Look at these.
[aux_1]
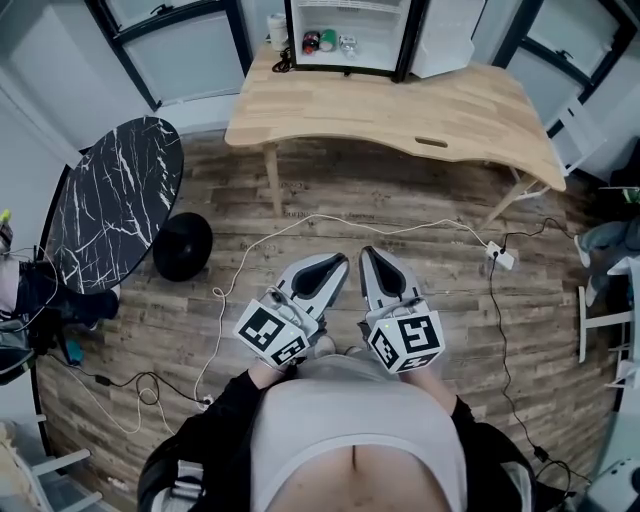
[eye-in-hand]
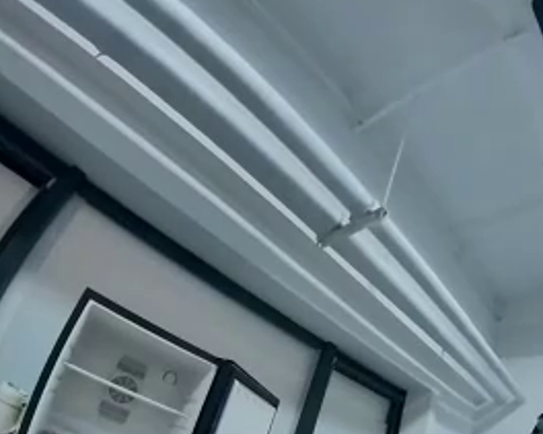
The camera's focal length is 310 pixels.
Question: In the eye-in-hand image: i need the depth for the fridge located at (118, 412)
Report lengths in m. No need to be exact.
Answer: 0.8

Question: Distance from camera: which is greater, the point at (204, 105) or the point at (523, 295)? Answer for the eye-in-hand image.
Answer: point at (523, 295)

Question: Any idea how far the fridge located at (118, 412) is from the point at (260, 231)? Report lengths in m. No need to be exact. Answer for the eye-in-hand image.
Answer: 1.0

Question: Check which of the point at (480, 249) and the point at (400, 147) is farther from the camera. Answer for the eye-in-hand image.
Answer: point at (480, 249)

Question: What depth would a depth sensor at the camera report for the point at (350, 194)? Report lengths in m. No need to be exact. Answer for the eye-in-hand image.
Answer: 1.2

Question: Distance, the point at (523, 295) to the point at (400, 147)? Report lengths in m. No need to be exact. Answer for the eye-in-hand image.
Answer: 2.2

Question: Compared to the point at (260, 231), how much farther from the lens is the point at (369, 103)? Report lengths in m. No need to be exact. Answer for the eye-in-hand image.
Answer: 0.6

